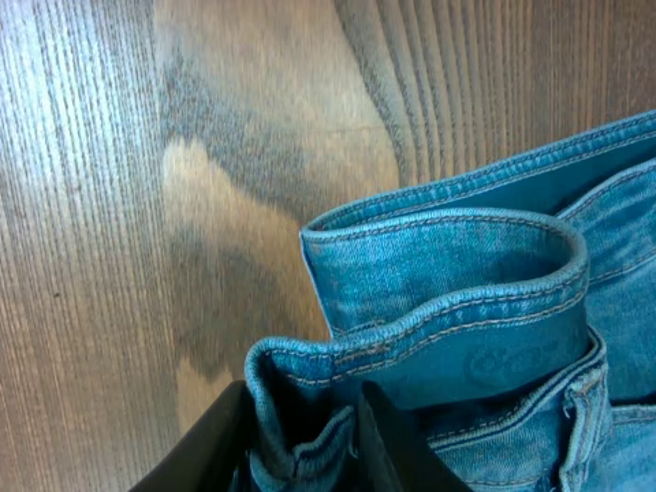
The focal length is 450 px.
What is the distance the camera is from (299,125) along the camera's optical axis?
7.12 inches

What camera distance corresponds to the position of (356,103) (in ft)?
0.591

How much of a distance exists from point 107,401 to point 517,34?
0.235m

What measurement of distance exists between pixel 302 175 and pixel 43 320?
0.133m

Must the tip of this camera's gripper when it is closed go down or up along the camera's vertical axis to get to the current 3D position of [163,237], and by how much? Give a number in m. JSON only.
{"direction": "up", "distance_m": 0.038}

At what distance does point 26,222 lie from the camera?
184 millimetres

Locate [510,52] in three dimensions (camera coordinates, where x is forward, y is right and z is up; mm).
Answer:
(179, 72, 77)

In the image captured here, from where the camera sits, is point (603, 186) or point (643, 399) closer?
point (603, 186)

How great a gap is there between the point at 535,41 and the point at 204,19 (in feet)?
0.431

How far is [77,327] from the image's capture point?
0.192 metres

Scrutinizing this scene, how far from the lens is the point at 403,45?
17.7cm

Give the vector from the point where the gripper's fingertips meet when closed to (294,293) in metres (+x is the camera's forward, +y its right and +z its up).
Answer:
(0.097, -0.009, 0.013)

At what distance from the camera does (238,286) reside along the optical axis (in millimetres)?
191

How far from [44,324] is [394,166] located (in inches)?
6.64

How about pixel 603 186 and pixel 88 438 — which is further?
pixel 88 438

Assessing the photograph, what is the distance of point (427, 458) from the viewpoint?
0.063 meters

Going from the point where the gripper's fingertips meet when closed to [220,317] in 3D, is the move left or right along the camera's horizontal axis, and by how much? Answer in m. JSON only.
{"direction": "left", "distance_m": 0.042}

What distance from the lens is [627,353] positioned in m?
0.193

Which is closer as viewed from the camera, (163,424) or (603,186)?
(603,186)

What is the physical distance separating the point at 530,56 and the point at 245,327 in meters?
0.162

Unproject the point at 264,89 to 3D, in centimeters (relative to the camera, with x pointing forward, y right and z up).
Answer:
(17.8, -2.6, 6.3)

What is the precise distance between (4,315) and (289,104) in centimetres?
15.7

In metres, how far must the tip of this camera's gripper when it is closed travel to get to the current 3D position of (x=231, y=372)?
0.111

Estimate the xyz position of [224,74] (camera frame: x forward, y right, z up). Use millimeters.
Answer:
(177, -42, 69)

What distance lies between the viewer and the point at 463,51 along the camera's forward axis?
17.8 cm
